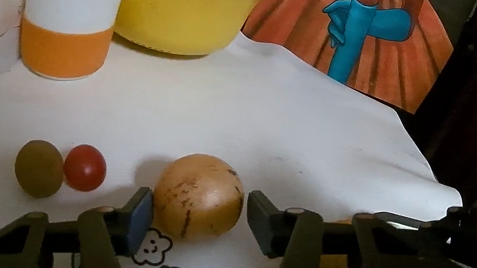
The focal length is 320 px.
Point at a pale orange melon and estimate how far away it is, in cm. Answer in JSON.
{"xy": [199, 195], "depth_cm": 14.5}
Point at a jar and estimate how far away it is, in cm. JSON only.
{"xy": [75, 7], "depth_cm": 20.2}
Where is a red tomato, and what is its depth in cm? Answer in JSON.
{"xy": [84, 167], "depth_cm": 15.4}
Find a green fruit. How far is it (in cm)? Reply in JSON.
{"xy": [39, 168], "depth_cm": 14.0}
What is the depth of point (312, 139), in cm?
29.4
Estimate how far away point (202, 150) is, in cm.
22.7
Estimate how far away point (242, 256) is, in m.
0.161
